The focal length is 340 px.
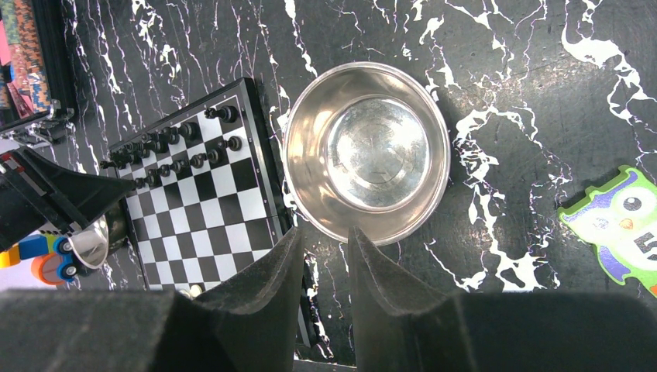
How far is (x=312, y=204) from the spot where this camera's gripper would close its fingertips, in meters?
0.143

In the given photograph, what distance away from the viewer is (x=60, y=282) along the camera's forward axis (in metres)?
0.610

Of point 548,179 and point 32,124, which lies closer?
point 548,179

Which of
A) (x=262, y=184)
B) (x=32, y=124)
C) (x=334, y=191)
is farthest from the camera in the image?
(x=32, y=124)

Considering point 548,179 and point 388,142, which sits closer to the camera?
point 548,179

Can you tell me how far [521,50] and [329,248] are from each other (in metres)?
0.225

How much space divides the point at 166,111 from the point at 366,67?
29.8 cm

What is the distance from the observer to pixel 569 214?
209mm

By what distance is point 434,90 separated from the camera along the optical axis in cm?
25.6

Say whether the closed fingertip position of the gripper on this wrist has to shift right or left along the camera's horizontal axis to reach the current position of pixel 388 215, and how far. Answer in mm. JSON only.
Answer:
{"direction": "right", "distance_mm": 51}

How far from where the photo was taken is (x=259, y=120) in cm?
33.9

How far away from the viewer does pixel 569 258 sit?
227 millimetres

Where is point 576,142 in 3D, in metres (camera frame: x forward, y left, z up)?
(0.216, -0.161, 0.030)

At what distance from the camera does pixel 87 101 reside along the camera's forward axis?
52.0 cm

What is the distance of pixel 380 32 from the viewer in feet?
0.887

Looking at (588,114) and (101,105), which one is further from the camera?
(101,105)

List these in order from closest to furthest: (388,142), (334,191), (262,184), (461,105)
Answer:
(461,105) → (388,142) → (334,191) → (262,184)

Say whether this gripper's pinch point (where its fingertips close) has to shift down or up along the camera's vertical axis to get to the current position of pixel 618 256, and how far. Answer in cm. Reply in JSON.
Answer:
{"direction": "down", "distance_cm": 2.1}

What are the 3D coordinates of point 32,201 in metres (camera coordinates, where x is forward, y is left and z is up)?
(0.326, 0.292, -0.011)

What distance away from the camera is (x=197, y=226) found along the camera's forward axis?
1.313 feet

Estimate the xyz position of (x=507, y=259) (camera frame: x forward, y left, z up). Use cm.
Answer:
(24.8, -13.3, -5.2)

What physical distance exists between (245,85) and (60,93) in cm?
38.6

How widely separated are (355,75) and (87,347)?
24.8 cm

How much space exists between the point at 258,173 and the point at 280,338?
0.921 feet

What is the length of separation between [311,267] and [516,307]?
32.0cm

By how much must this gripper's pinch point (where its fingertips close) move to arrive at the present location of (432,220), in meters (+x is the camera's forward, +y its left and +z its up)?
(0.123, -0.086, -0.005)

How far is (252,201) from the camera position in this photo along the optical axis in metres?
0.348
